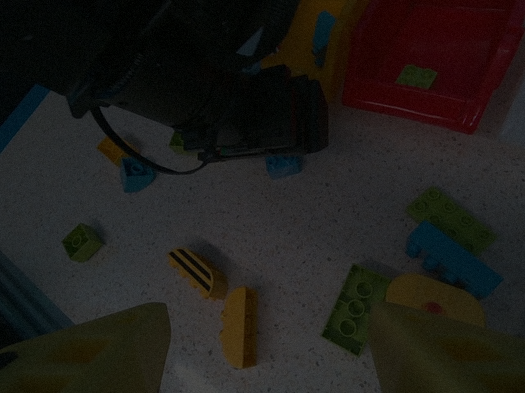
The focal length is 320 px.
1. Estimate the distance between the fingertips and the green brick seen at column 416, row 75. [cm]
About 30cm from the green brick seen at column 416, row 75.
